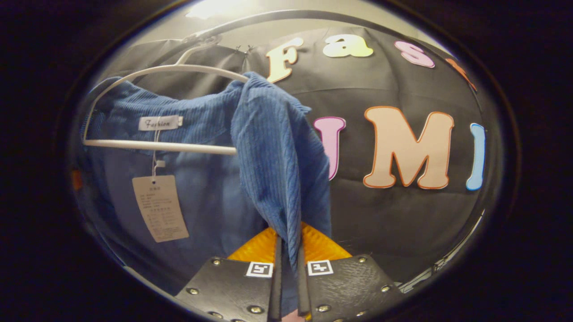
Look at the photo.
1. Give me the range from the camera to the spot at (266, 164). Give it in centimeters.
13.1 centimeters
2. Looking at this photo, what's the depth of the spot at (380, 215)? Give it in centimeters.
39.6 centimeters
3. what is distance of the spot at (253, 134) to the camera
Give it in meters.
0.127 meters
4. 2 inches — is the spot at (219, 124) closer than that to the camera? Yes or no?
no
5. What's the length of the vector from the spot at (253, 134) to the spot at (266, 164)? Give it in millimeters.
34 millimeters
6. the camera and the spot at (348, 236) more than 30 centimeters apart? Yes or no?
yes
